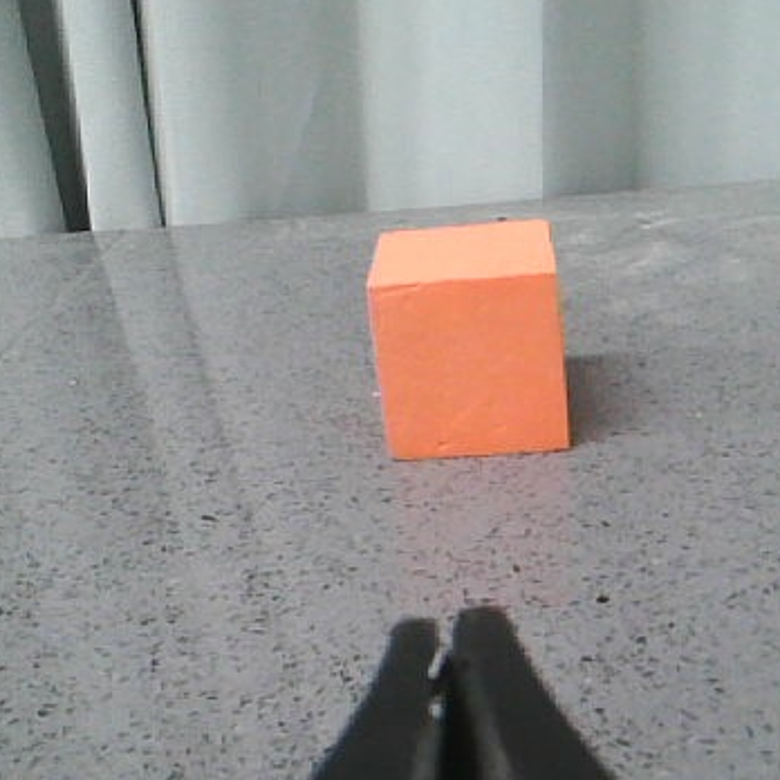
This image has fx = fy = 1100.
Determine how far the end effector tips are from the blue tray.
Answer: I can't spot any blue tray.
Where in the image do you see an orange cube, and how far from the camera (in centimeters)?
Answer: (469, 339), 34.4 centimeters
